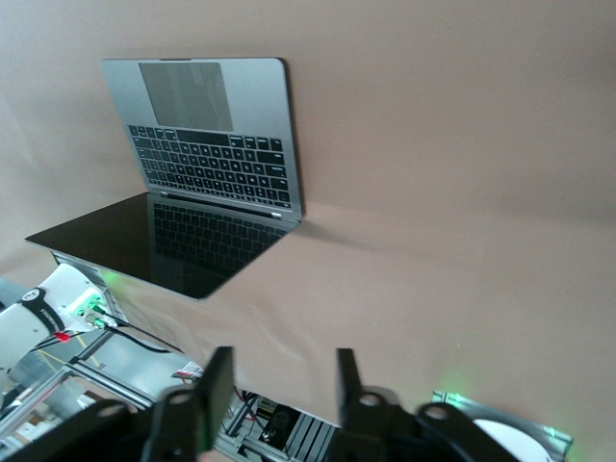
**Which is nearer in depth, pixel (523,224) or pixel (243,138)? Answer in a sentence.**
Of the two, pixel (523,224) and pixel (243,138), the one nearest the camera is pixel (523,224).

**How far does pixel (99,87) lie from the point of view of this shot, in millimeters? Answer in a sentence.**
Relative to the camera, pixel (99,87) sits at a depth of 557 mm.

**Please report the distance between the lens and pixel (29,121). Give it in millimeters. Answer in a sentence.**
The distance from the camera to pixel (29,121) is 696 mm.

